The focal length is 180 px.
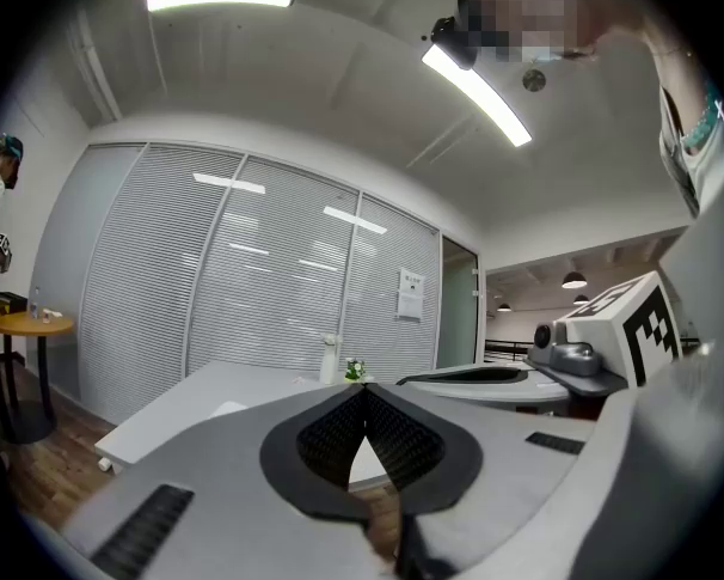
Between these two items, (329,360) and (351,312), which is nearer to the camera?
(329,360)

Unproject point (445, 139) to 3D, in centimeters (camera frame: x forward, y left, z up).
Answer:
(185.2, -109.9, 200.7)

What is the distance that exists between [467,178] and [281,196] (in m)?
2.99

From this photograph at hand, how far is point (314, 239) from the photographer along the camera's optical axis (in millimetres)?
1432

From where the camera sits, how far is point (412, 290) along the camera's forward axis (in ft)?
5.89

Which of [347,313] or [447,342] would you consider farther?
[447,342]

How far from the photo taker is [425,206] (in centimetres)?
209.7

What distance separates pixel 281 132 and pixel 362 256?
1.55 meters

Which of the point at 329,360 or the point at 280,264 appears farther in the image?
the point at 280,264

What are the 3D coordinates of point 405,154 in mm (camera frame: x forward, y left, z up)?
(2078, -590, 1841)

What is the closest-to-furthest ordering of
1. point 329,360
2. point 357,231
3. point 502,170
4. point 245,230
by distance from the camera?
point 329,360 → point 245,230 → point 357,231 → point 502,170

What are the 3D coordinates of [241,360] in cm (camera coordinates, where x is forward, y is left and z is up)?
(108.0, 84.1, -49.4)

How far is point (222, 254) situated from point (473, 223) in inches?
130.41

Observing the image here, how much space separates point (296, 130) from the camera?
145.9cm

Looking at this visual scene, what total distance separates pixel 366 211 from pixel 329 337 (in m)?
1.27

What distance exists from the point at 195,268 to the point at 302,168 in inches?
48.12

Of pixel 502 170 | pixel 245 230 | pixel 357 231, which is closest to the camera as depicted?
pixel 245 230

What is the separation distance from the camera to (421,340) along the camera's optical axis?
5.884 ft

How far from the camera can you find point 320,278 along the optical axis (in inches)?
55.75

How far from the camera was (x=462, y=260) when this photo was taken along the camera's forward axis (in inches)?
105.86

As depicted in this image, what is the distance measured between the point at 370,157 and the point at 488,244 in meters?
2.25

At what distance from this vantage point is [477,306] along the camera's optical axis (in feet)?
7.79

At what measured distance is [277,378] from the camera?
956 millimetres
